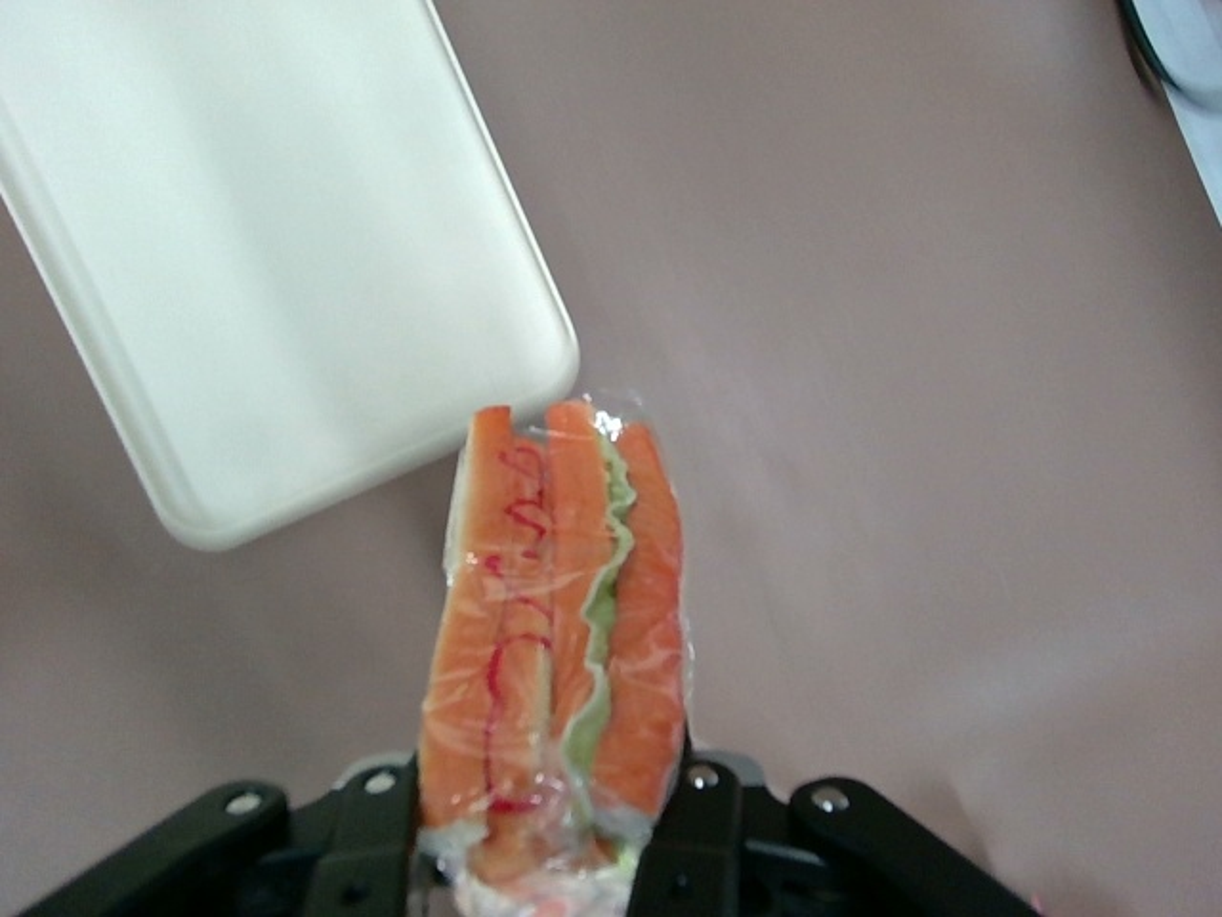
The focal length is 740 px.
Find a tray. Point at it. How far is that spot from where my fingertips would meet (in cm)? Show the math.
Where the fingertips would meet: pixel (573, 712), depth ≈ 15.5 cm
Tray: pixel (289, 249), depth ≈ 42.7 cm
Ahead = object depth - fingertip depth = 42.7 - 15.5 = 27.2 cm
Right of the fingertips ≈ -18.3 cm
Down from the fingertips ≈ -17.6 cm
Total distance = √(ahead² + right² + down²) = √(27.2² + (-18.3)² + (-17.6)²) = 37.2 cm
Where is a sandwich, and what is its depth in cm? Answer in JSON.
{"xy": [558, 631], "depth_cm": 13.5}
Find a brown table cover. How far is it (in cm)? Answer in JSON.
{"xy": [917, 383], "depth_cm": 43.8}
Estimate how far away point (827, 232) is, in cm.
43.0
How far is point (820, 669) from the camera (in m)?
0.453
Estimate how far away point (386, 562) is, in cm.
44.6
